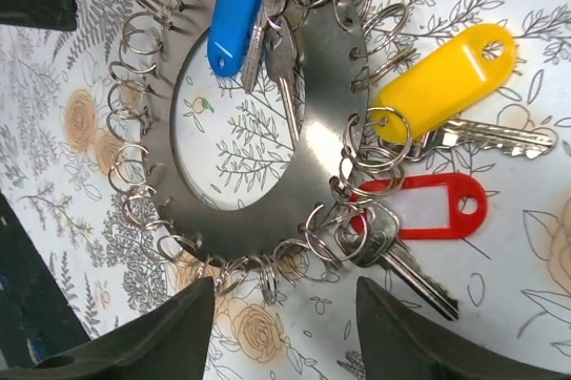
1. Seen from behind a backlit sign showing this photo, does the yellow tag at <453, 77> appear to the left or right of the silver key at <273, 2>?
Left
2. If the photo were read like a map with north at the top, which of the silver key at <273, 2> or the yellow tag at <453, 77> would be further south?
The yellow tag
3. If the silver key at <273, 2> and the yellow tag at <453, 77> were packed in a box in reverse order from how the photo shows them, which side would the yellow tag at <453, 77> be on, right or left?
Left
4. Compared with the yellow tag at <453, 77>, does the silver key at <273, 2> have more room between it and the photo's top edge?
No
